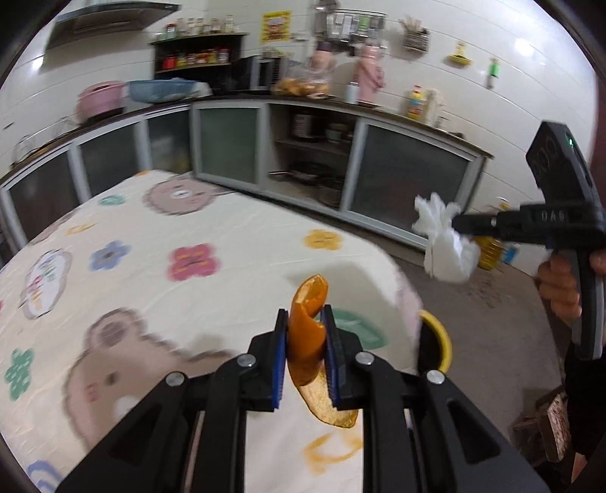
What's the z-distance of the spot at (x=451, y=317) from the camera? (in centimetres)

Approximately 97 cm.

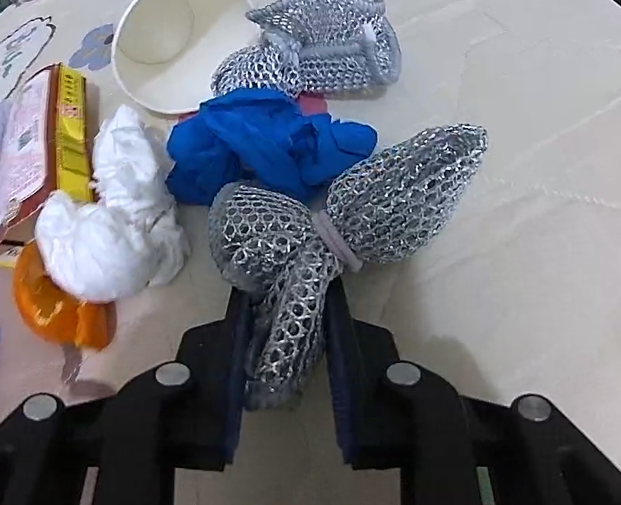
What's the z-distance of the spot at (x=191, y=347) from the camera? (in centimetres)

Approximately 9 cm.

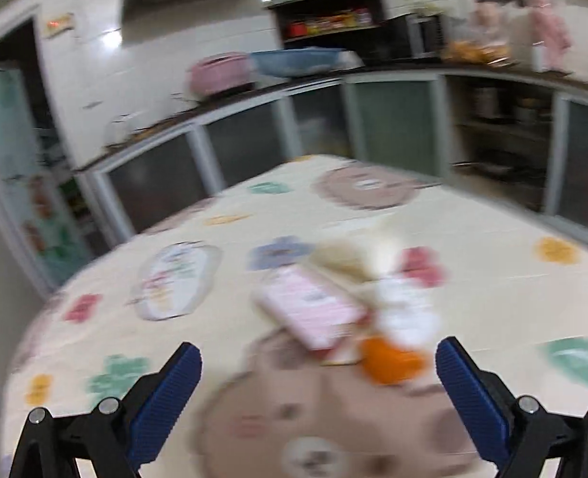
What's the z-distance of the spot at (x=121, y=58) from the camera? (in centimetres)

Approximately 130 cm.

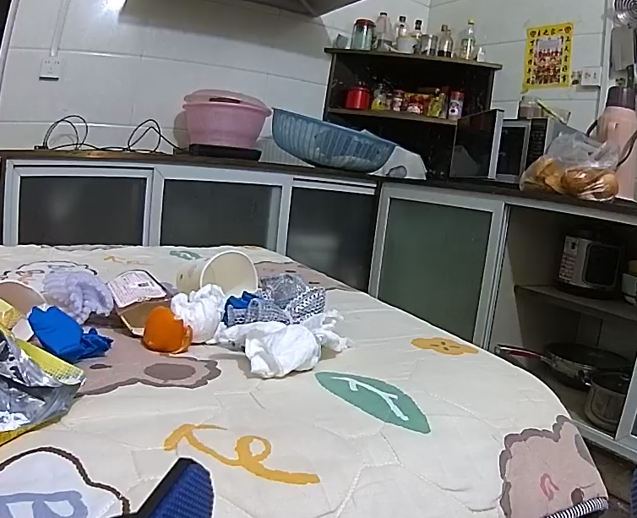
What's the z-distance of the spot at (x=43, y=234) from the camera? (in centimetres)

Approximately 151 cm.

